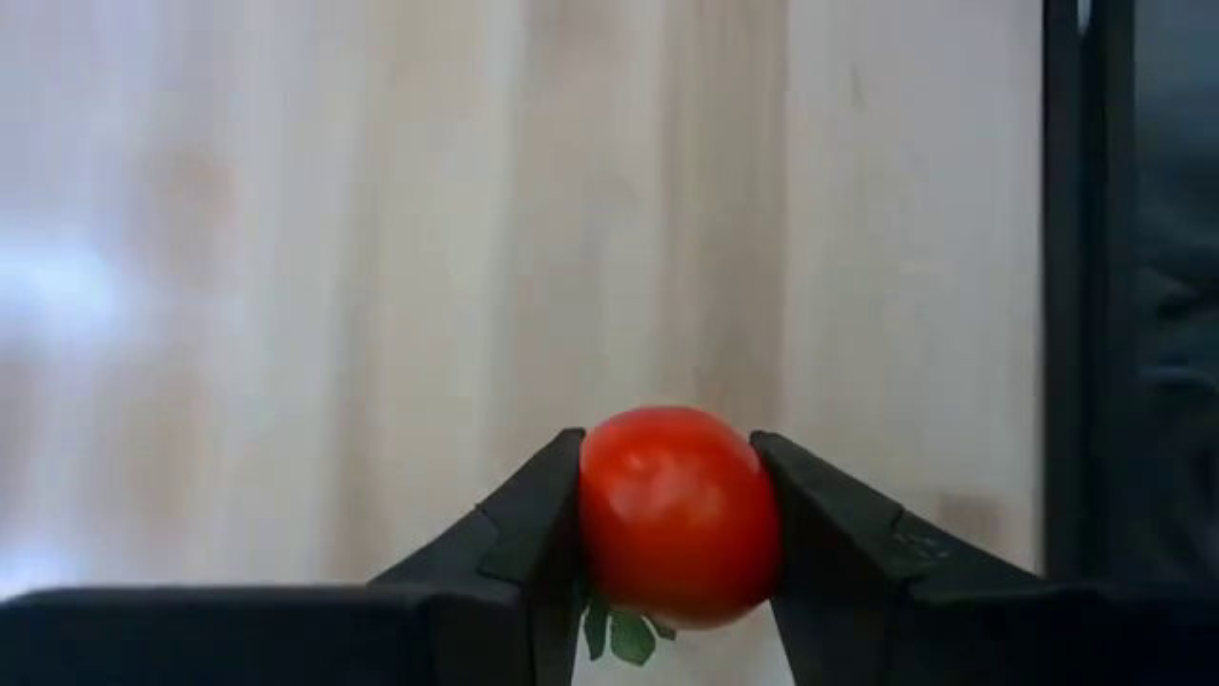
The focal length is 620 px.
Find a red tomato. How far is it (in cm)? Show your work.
Location: (680, 515)
Edges: (679, 408), (679, 627)
Size in pixels = 627 - 408 = 219 px
Actual size: about 2.9 cm
Distance = focal length * actual size / size in pixels = 620 * 2.9 / 219 = 8.2 cm
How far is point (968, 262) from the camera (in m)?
0.151
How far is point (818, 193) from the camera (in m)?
0.158
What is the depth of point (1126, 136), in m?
0.147
